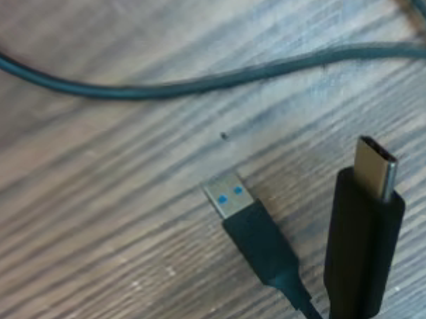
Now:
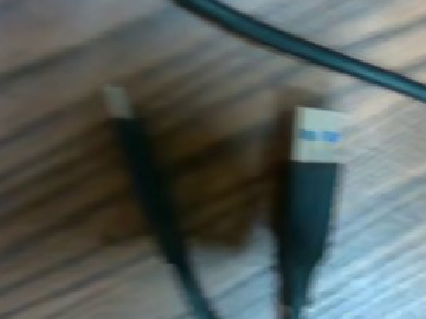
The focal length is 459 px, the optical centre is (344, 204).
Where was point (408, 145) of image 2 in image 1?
[396, 110]
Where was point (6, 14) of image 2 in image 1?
[118, 51]
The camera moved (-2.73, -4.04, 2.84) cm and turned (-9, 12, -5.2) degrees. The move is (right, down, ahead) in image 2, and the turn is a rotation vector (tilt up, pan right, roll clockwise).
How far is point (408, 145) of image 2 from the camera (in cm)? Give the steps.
Match in image 1: (396, 110)
Lens distortion: small
Corrected for the turn = (396, 110) rotated by (9, -12, 5.2) degrees = (312, 33)
Shift in y = 33 - 145 = -112 px
Pixels from centre = 33 - 204 = -171 px
Depth = (focal length × move down - pixels from centre × move ahead) / shift = (459 × (-4.04) - (-171) × 2.84) / (-112) = (-1854.36 - (-485.64)) / (-112) = -1368.72 / (-112) = 12.2 cm
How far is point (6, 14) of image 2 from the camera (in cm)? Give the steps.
Match in image 1: (118, 51)
Lens distortion: too large to triangulate
Depth ≈ 9.1 cm
